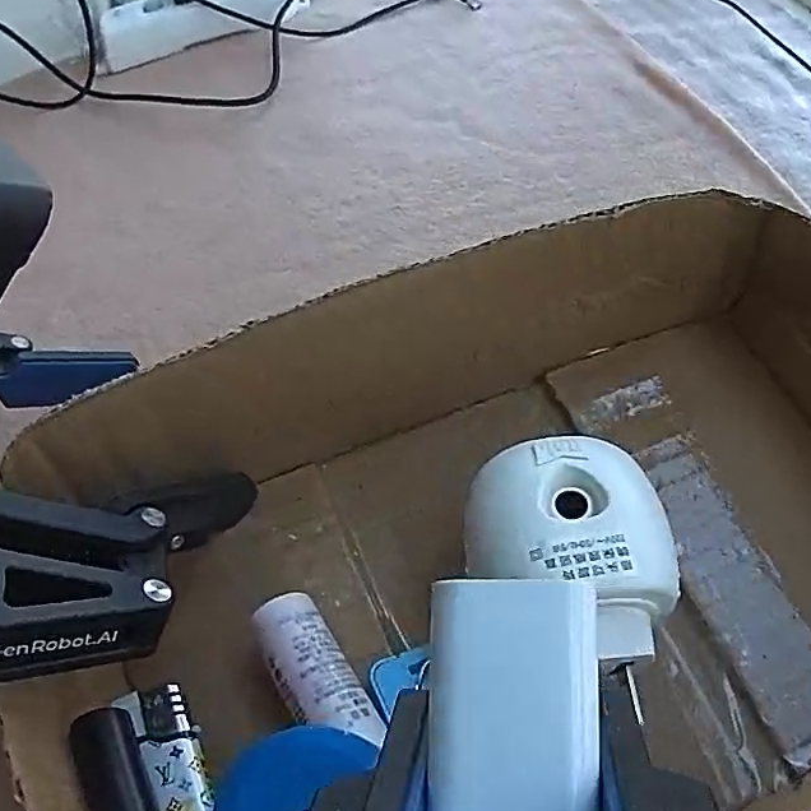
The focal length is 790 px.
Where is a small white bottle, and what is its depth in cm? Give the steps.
Pixel: (318, 659)
Edge pixels: (282, 700), (346, 657)
Size in the image = √((346 - 282)² + (700 - 657)²) = 77 px
Real size ≈ 2.0 cm
Depth = focal length × real size / size in the image = 790 × 2.0 / 77 = 20.5 cm
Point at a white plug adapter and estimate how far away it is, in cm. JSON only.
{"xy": [511, 746], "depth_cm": 9.8}
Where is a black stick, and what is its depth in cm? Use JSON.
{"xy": [124, 809], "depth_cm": 15.9}
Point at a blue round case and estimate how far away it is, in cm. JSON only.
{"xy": [279, 789], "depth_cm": 16.6}
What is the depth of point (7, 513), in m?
0.157
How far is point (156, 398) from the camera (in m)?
0.201
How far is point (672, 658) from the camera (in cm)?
22.3
